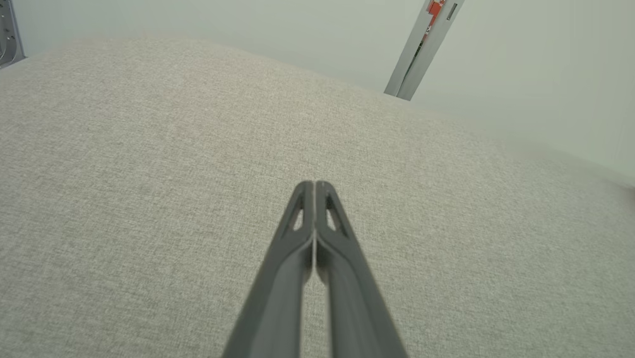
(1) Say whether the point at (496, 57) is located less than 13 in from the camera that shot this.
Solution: no
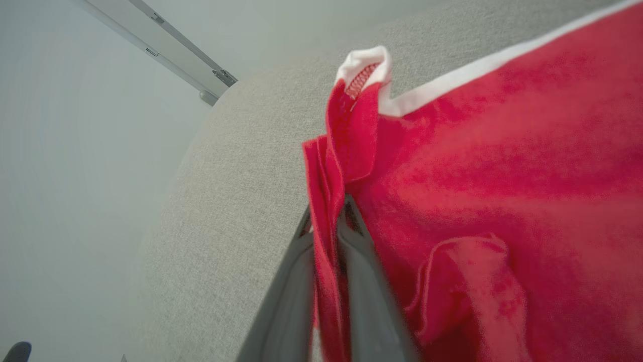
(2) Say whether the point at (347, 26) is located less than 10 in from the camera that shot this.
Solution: no
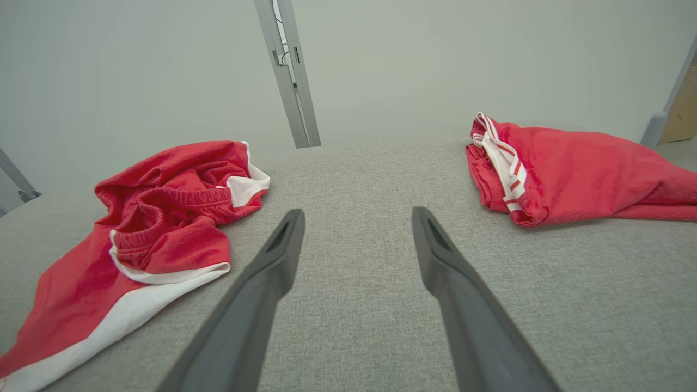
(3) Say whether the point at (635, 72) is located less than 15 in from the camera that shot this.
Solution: no
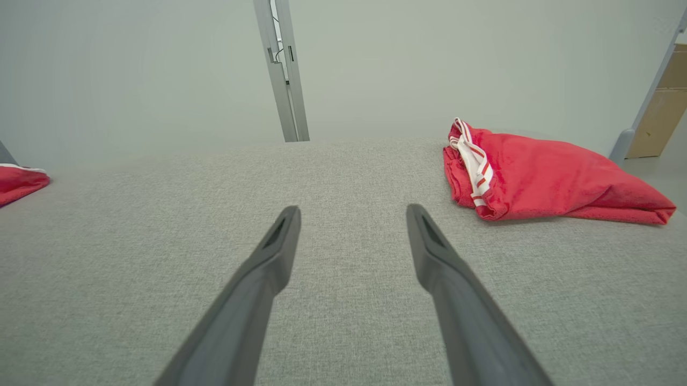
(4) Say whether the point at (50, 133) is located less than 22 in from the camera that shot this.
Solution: no
